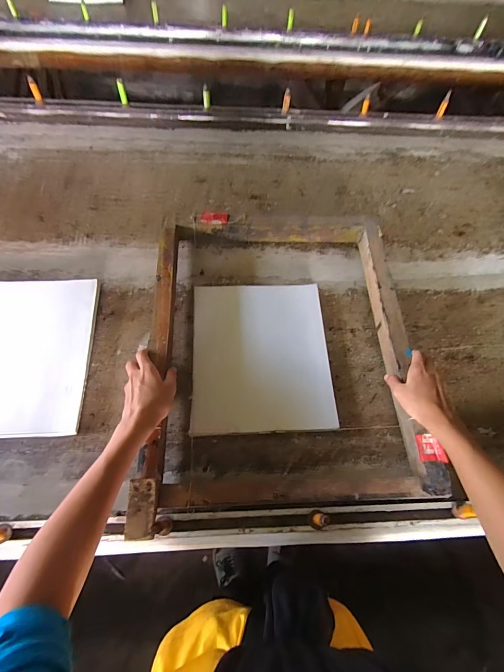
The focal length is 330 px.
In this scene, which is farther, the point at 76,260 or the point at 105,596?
the point at 105,596

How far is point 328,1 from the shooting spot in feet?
4.238

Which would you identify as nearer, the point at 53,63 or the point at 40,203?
the point at 40,203

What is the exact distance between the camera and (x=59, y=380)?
49.8cm

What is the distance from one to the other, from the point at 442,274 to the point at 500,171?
0.385 m

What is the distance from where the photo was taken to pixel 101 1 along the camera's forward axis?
1149 mm

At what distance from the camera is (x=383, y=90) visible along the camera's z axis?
117.1 centimetres

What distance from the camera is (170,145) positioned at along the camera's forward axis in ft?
2.731

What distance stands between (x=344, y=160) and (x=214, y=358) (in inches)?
23.71

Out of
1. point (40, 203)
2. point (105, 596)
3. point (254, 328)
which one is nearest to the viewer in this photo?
point (254, 328)

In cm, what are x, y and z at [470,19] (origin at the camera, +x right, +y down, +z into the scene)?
(77.7, -110.3, 133.0)

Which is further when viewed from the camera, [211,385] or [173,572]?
[173,572]

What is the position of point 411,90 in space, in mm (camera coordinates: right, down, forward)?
(513, -772, 1180)

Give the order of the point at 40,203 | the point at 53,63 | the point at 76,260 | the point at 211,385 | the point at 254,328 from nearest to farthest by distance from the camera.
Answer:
the point at 211,385 → the point at 254,328 → the point at 76,260 → the point at 40,203 → the point at 53,63

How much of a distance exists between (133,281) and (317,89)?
3.530ft

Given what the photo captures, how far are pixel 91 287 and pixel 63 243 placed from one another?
145mm

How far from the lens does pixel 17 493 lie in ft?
1.406

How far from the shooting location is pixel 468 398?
527 millimetres

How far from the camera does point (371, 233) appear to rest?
643 mm

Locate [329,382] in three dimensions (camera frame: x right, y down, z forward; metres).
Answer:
(0.122, 0.080, 0.517)

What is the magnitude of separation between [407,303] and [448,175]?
0.400 m

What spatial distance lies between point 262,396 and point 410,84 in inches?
47.46

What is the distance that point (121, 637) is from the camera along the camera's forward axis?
3.150 ft
